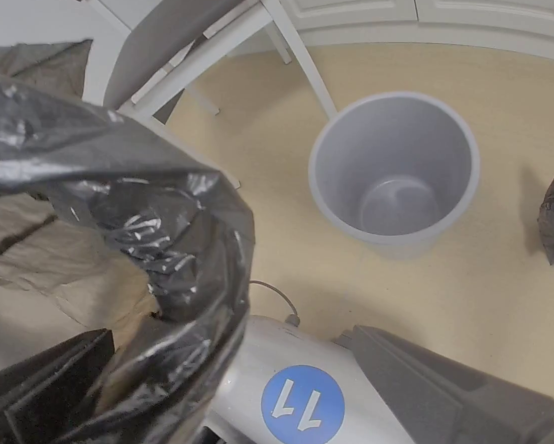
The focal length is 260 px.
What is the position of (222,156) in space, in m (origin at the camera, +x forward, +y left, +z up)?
(0.836, 0.176, 0.217)

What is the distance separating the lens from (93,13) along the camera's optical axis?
0.660 m

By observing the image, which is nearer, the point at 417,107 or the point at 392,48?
the point at 417,107

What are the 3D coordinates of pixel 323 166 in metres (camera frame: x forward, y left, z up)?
(0.406, -0.074, 0.086)

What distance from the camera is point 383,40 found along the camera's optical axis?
2.192ft

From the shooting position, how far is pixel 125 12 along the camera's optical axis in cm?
75.8

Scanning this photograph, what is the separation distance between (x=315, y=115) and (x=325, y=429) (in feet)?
2.296

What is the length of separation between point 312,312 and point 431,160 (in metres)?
0.375

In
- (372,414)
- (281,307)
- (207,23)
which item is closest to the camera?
(372,414)

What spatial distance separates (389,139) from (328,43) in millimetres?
551

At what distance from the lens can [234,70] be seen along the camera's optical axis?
38.20 inches

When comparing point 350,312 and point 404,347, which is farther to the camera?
point 350,312

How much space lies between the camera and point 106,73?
31.65 inches

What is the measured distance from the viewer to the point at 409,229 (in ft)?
1.689

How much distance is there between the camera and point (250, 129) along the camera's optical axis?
81.2 centimetres

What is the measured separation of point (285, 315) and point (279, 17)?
59.3 cm

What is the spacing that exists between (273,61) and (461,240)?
0.832 m

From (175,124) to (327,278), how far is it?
0.927 m

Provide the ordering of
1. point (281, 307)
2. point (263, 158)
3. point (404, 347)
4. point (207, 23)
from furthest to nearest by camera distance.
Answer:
1. point (263, 158)
2. point (281, 307)
3. point (207, 23)
4. point (404, 347)

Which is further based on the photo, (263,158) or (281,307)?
(263,158)

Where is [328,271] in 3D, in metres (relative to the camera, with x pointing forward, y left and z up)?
(0.568, -0.112, -0.107)

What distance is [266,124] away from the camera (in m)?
0.786

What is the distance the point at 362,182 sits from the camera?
1.749 ft
